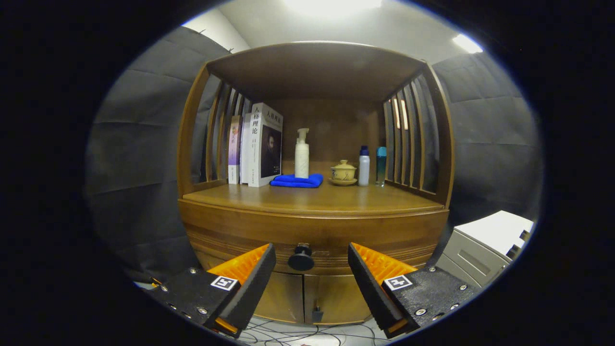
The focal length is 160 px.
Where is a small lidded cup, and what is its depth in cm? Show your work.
Location: (343, 172)
Endpoints: (331, 172), (355, 172)
Apparent size = 355 - 331 = 24 px
True size ≈ 7.3 cm
Distance from the camera = focal length * true size / apparent size = 160 * 7.3 / 24 = 48.7 cm
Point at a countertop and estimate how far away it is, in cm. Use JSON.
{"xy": [312, 199], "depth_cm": 30.3}
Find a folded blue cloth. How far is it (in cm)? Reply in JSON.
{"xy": [297, 181], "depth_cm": 43.4}
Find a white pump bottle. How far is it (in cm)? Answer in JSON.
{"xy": [302, 156], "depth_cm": 48.1}
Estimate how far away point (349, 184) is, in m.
0.472
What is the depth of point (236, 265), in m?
0.095
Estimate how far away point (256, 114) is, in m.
0.388
